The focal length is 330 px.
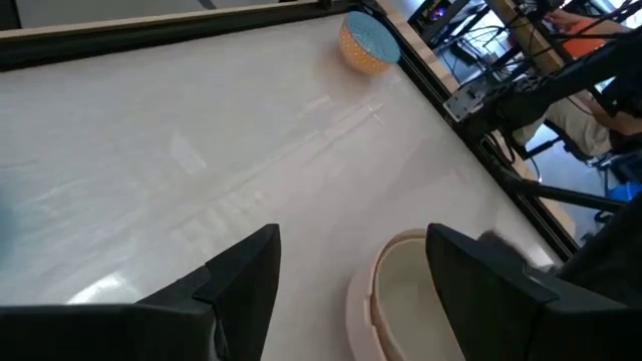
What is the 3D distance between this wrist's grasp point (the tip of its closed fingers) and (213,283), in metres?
0.054

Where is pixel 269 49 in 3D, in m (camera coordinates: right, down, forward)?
(-0.090, -0.223, 0.536)

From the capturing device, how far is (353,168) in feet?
1.657

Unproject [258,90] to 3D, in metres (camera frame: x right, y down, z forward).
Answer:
(-0.096, -0.137, 0.477)

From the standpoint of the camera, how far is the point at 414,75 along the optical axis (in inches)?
28.91

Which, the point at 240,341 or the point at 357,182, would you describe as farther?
the point at 357,182

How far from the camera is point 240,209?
14.63 inches

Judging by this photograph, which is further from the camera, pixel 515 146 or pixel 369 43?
pixel 515 146

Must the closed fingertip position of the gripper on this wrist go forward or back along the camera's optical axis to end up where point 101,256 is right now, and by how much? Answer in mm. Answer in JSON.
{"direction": "forward", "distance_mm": 169}

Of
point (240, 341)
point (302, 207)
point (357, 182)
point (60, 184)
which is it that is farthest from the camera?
point (357, 182)

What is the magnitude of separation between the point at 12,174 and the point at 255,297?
1.031 feet

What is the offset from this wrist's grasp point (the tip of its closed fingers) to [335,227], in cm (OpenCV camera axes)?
(0.6, 3.8, 32.4)

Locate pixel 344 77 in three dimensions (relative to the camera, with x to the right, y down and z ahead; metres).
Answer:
(0.039, -0.201, 0.614)

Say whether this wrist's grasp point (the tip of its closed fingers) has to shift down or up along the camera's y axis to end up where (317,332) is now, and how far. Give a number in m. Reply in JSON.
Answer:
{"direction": "down", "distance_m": 0.142}

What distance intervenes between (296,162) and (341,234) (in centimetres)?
11.5

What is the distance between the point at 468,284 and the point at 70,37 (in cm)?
45.7

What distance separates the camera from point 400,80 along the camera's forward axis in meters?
0.729

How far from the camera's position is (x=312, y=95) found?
0.538 metres

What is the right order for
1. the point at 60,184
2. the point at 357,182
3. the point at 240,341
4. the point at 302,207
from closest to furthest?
1. the point at 240,341
2. the point at 60,184
3. the point at 302,207
4. the point at 357,182

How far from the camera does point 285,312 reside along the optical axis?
1.126 feet

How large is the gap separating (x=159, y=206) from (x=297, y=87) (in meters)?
0.296

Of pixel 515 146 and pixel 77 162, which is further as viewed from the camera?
pixel 515 146

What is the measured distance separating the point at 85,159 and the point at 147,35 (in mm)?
192

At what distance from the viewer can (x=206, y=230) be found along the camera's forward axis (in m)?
0.339

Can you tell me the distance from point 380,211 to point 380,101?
25.3cm

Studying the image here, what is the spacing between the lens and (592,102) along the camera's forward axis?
5.051 feet

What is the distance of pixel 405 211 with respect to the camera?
0.524 metres
